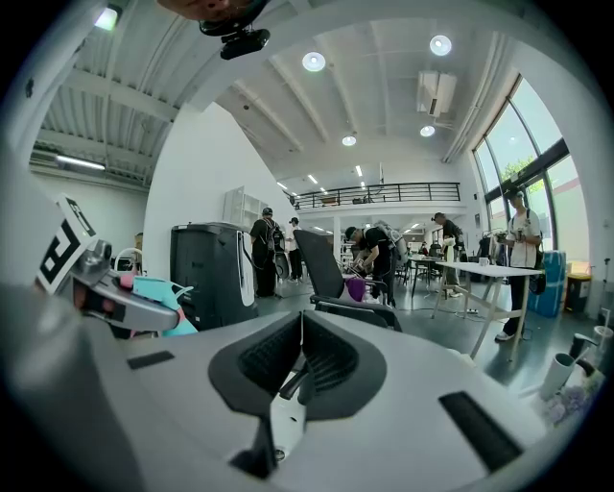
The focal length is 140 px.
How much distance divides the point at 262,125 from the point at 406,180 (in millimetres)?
6594

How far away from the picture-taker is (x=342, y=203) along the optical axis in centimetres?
683.0

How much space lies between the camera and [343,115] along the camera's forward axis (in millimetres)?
4582

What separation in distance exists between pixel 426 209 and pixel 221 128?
6.794m

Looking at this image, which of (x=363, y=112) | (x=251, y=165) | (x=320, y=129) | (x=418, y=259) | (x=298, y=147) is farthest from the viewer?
(x=298, y=147)

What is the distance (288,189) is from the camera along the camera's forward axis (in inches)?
328.59

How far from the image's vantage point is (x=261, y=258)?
7.681 feet

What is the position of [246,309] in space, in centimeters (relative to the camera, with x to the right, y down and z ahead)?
(-60.9, 67.9, 132.7)

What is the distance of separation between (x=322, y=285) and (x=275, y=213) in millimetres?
3444

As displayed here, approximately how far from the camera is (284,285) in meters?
3.254

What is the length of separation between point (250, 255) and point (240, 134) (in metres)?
2.939

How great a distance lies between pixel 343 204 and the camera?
6.798 m

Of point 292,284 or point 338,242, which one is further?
point 338,242

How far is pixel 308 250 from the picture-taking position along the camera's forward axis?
76.3 cm

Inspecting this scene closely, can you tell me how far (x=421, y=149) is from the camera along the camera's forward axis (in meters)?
4.568

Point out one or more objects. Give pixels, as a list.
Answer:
- bottle (158, 294)

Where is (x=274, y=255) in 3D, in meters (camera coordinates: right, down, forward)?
(-0.535, 0.212, 2.417)

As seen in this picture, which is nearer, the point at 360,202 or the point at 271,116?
the point at 271,116
